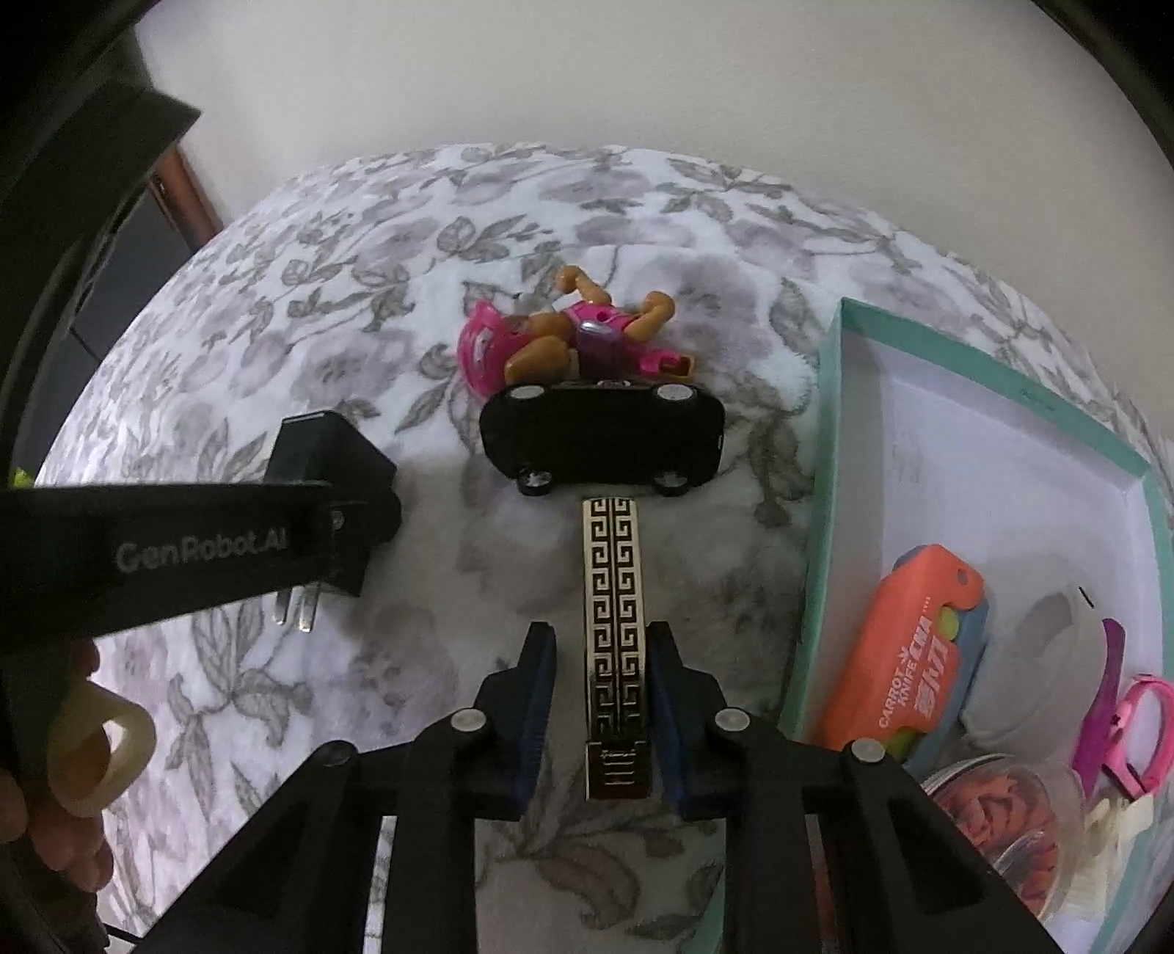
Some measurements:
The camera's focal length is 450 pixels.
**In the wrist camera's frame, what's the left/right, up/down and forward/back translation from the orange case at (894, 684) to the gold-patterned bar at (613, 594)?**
left by 7.0 centimetres, up by 2.2 centimetres, forward by 2.2 centimetres

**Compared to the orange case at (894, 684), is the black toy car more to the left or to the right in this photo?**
left

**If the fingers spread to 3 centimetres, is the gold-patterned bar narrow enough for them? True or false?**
true

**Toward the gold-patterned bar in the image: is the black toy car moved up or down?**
down

